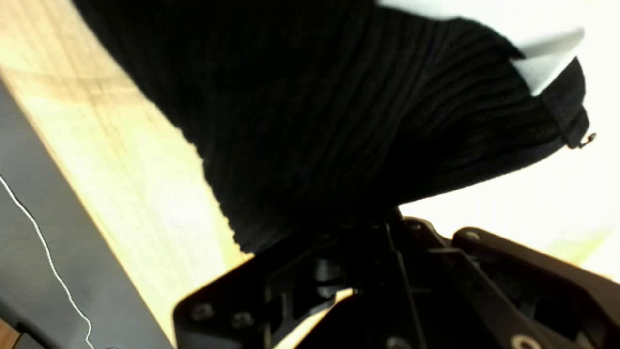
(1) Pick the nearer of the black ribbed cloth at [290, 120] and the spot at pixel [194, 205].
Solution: Should be the black ribbed cloth at [290, 120].
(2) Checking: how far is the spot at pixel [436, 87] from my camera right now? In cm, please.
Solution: Close to 14.1 cm.
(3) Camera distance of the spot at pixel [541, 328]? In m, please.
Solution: About 0.076 m from the camera.
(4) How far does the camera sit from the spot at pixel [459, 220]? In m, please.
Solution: The spot at pixel [459, 220] sits about 0.223 m away.
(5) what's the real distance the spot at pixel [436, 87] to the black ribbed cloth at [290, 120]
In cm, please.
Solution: Close to 6.0 cm.
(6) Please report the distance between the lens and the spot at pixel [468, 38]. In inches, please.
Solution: Depth: 5.5 in.
